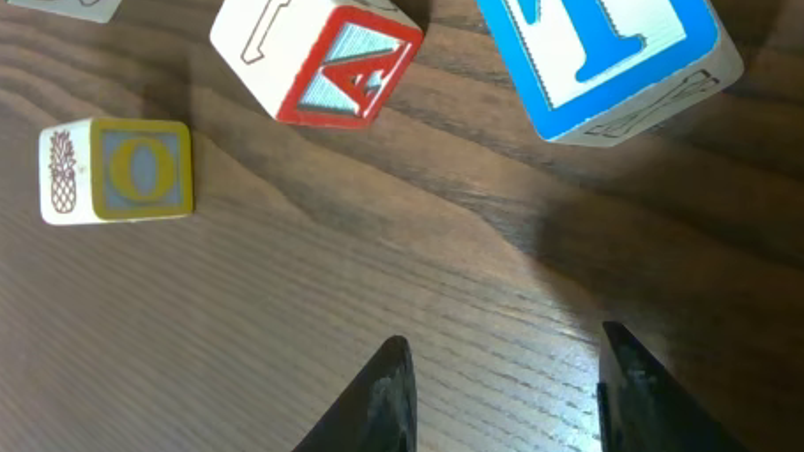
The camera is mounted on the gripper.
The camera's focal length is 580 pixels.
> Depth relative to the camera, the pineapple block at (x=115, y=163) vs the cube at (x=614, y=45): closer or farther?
farther
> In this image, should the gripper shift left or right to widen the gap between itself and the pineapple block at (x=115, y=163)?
right
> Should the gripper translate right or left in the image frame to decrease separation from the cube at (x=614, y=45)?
right
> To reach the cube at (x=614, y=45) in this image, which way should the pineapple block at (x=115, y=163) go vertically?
up
